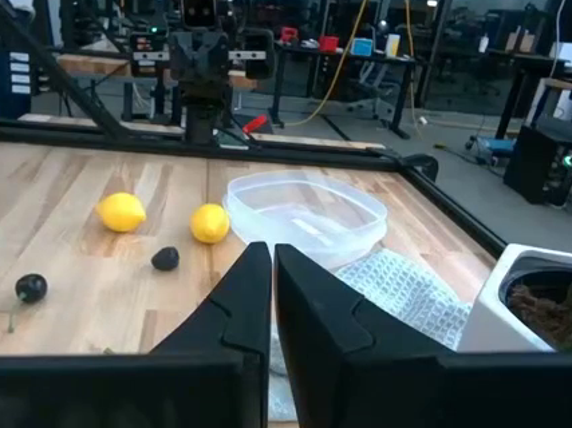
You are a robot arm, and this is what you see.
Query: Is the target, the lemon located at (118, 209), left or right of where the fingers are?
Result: left
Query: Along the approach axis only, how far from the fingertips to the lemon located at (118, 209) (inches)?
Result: 13.3
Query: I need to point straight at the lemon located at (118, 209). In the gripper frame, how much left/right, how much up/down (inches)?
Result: 5.6 to the left and 5.2 down
